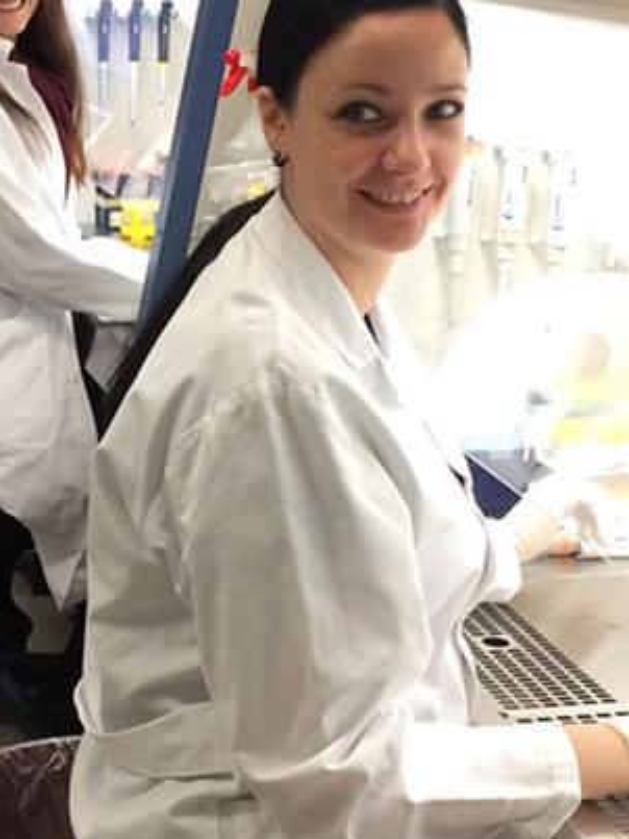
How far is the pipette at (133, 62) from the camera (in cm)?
344.1
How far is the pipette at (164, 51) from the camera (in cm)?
336.5
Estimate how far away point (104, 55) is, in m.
3.672
